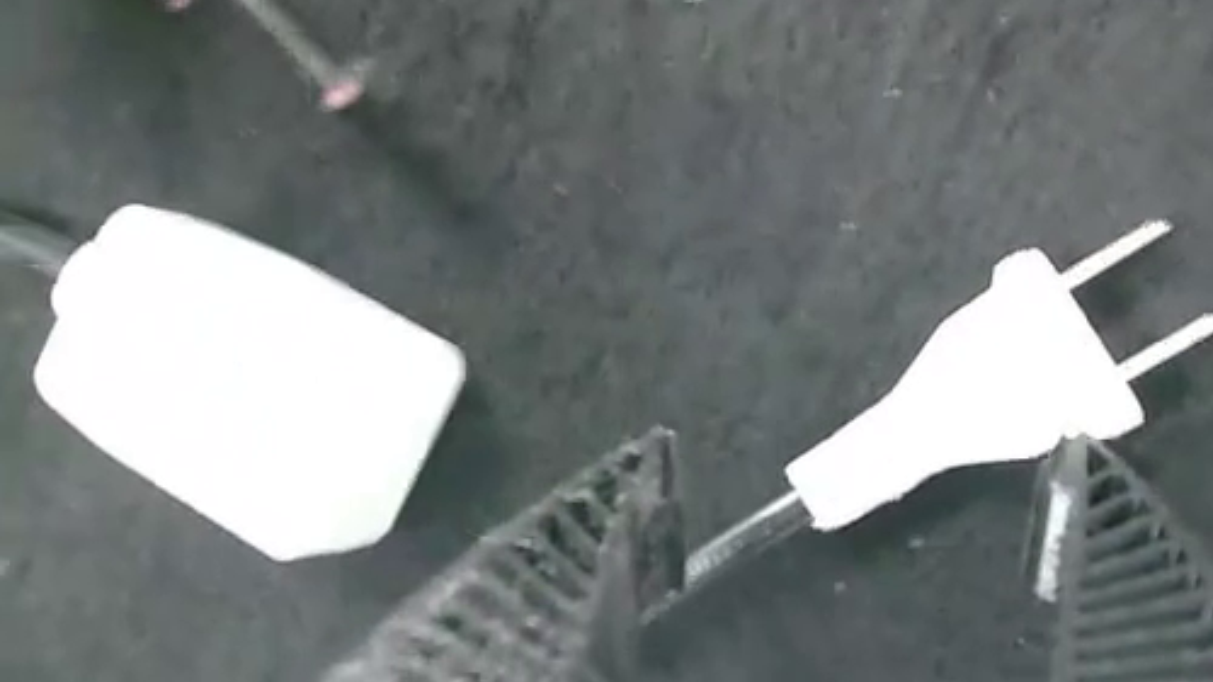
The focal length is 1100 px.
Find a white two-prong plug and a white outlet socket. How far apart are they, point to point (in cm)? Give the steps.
White two-prong plug: at (969, 394), depth: about 13.3 cm
White outlet socket: at (241, 379), depth: about 14.0 cm
Gap across the image: about 9.1 cm
Depth gap = 14.0 - 13.3 = 0.7 cm
Distance = sqrt(gap across the image^2 + depth gap^2) = sqrt(9.1^2 + 0.7^2) = 9.1 cm
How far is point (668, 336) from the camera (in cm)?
14.8
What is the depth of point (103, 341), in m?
0.145
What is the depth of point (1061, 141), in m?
0.140
